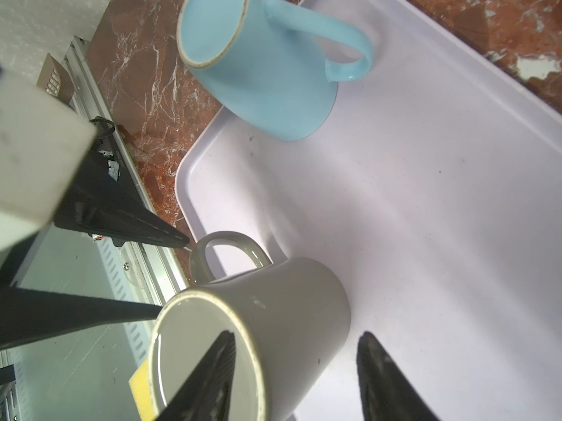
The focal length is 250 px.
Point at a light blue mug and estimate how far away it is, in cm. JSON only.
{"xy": [261, 61], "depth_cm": 14.9}
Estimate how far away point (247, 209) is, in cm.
25.2
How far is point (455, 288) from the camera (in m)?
0.165
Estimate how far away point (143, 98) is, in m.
0.361
